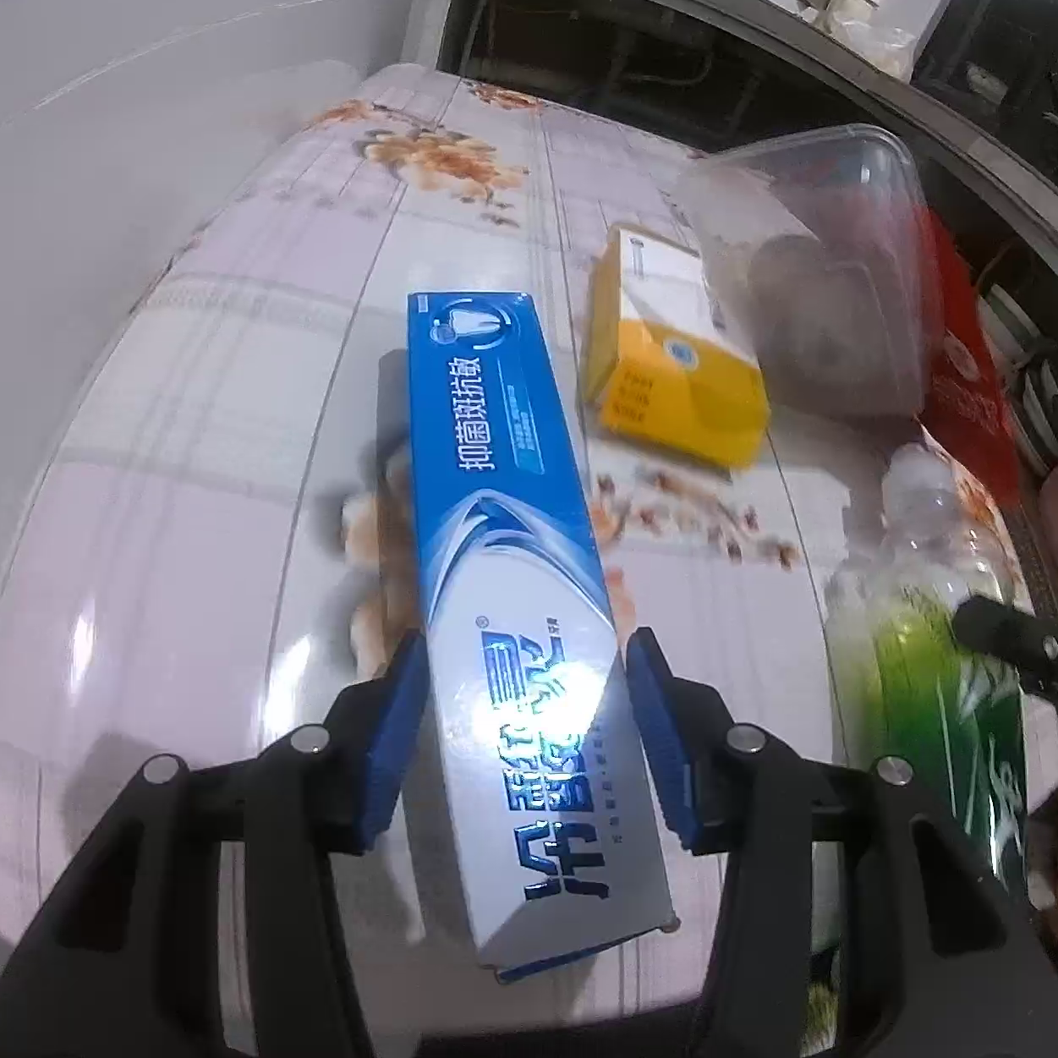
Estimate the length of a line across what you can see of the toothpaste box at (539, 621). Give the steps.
True size ≈ 4.3 cm
Edge pixels: (427, 644), (611, 608)
Size in the image = √((611 - 427)² + (644 - 608)²) = 187 px
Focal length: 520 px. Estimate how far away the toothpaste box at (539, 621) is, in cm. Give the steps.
Depth = focal length × true size / size in the image = 520 × 4.3 / 187 = 12.0 cm
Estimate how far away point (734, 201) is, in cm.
16.1
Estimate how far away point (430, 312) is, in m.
0.162
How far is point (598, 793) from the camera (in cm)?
9.8
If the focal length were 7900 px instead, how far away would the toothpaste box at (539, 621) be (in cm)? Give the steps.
Depth = focal length × true size / size in the image = 7900 × 4.3 / 187 = 181.7 cm
